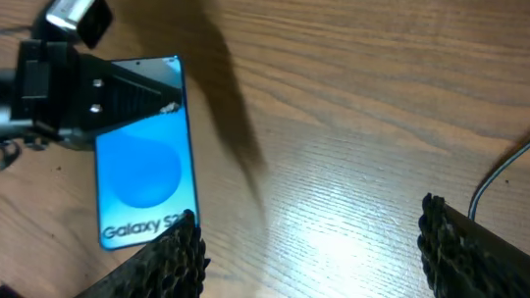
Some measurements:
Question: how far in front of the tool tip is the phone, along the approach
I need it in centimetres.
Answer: Something like 14.4 cm.

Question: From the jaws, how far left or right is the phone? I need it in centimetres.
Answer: It's 12.7 cm left.

